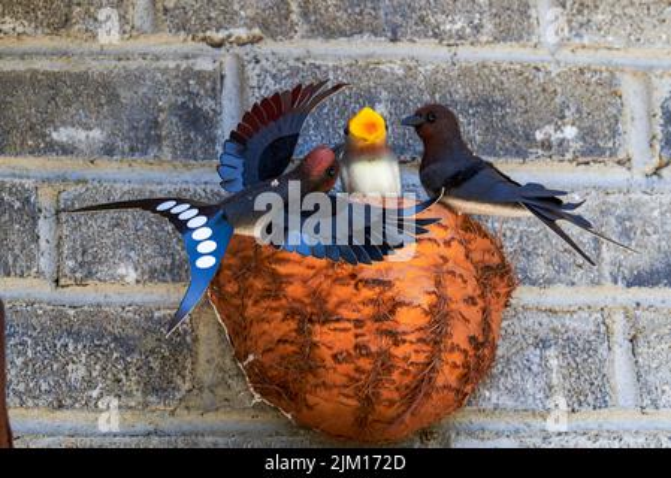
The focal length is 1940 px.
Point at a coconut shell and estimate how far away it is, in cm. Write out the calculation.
Location: (368, 330)
Edges: (230, 339), (499, 315)
Span in pixels = √((499 - 230)² + (339 - 315)²) = 270 px
Real span ≈ 14.0 cm
Distance from the camera = focal length · real span / span in pixels = 1940 · 14.0 / 270 = 100.6 cm
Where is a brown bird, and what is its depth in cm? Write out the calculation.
Location: (484, 179)
Edges: (401, 123), (628, 248)
Span in pixels = √((628 - 401)² + (248 - 123)²) = 259 px
Real span ≈ 13.8 cm
Distance from the camera = focal length · real span / span in pixels = 1940 · 13.8 / 259 = 103.4 cm
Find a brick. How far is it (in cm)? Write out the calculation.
Location: (475, 99)
Edges: (248, 81), (619, 120)
Span in pixels = √((619 - 248)² + (120 - 81)²) = 373 px
Real span ≈ 22.2 cm
Distance from the camera = focal length · real span / span in pixels = 1940 · 22.2 / 373 = 115.5 cm
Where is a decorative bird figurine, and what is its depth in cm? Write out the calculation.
Location: (266, 175)
Edges: (69, 211), (431, 202)
Span in pixels = √((431 - 69)² + (211 - 202)²) = 362 px
Real span ≈ 18.3 cm
Distance from the camera = focal length · real span / span in pixels = 1940 · 18.3 / 362 = 98.1 cm
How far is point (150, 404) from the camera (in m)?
1.092
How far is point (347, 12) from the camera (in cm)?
116.0
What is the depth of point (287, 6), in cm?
115.8
